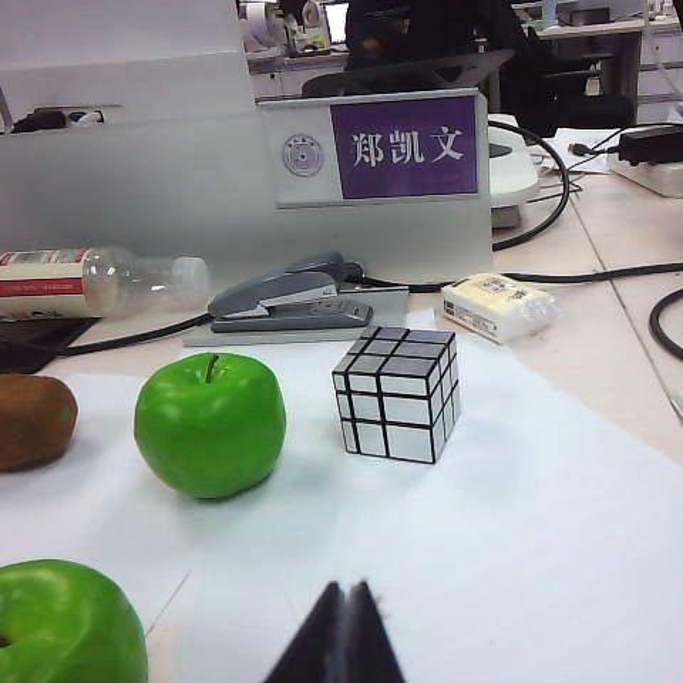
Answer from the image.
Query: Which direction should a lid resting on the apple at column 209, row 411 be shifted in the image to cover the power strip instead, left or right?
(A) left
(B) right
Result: B
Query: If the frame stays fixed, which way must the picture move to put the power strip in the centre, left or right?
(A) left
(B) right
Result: A
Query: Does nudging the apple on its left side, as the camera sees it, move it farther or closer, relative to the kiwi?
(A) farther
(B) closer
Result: A
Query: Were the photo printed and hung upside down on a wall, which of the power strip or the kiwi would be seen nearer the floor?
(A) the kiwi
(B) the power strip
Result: B
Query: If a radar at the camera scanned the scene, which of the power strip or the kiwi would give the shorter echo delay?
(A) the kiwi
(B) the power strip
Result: A
